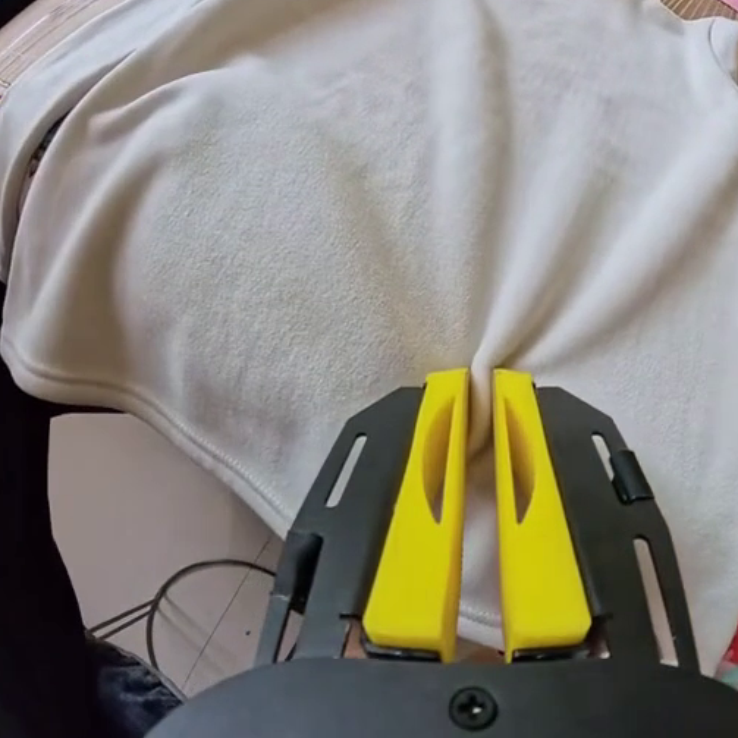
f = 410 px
<question>What's the depth of the point at [344, 559] in this frame?</question>
<answer>7.1 cm</answer>
<question>What's the depth of the point at [549, 586] in this frame?</question>
<answer>5.8 cm</answer>
<question>What's the depth of the point at [589, 492] in this frame?</question>
<answer>7.2 cm</answer>
<question>What's the depth of the point at [421, 458] in this frame?</question>
<answer>8.8 cm</answer>
<question>What's the depth of the point at [429, 528] in this frame?</question>
<answer>7.3 cm</answer>
<question>What's the depth of the point at [327, 685] in this frame?</question>
<answer>4.7 cm</answer>
<question>Is the point at [377, 476] more distant from the camera than 20 cm?</question>
<answer>No</answer>
